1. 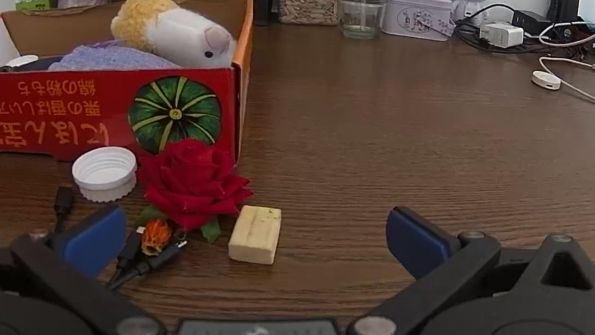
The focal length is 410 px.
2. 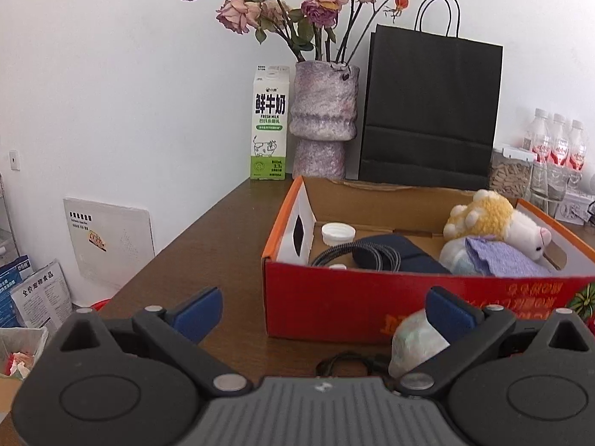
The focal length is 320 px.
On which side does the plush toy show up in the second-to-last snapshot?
left

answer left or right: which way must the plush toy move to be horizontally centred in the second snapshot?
left

